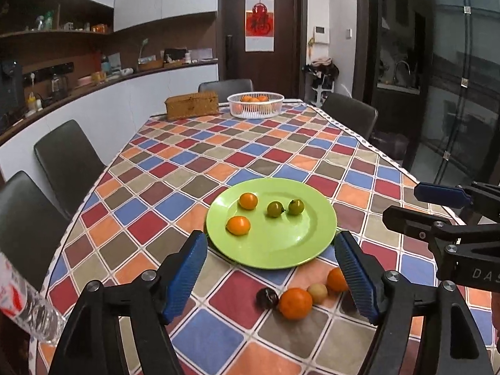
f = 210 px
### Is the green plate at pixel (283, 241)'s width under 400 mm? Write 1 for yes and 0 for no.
1

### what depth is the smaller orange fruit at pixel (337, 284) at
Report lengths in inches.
9

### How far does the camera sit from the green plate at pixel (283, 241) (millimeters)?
326

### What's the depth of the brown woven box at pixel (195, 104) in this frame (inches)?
36

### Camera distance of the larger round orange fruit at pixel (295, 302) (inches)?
8

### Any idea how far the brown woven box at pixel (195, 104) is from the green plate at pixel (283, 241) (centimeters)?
82

